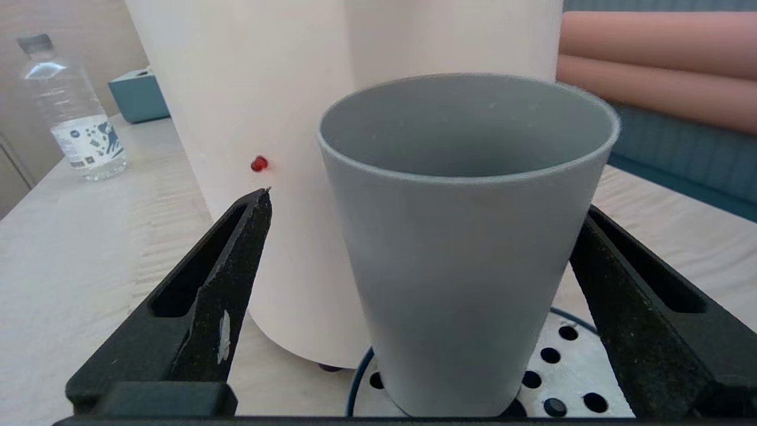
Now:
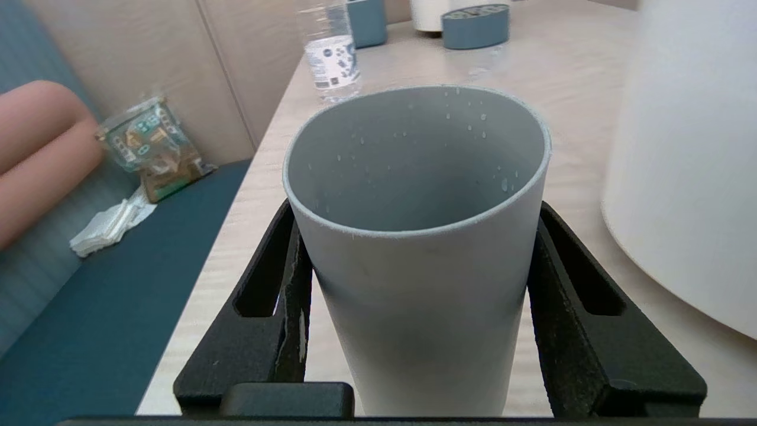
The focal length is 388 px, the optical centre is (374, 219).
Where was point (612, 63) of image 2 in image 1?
hidden
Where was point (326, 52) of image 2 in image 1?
[74, 133]
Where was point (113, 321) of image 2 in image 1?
out of view
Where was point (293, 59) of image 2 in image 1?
hidden
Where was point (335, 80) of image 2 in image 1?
[90, 159]
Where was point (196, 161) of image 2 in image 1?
out of view
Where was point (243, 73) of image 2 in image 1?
[31, 150]
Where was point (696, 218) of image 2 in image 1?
hidden
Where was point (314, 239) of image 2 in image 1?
on the gripper
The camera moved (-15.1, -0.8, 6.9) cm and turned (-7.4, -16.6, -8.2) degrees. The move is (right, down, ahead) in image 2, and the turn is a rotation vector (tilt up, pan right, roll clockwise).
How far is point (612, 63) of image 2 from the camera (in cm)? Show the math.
Same point in image 1: hidden, so can't triangulate
Estimated depth ≈ 49.1 cm
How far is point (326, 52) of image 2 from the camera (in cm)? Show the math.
Same point in image 1: (74, 133)
Lens distortion: small
Without the rotation = (74, 133) rotated by (7.4, 16.6, 8.2) degrees = (232, 66)
Shift in x = 232 - 326 = -94 px
Pixels from centre = 232 - 374 = -142 px
Depth = (focal length · move right - pixels from centre · move ahead) / shift = (388 · (-15.1) - (-142) · 6.9) / (-94) = (-5858.8 - (-979.8)) / (-94) = -4879 / (-94) = 51.9 cm
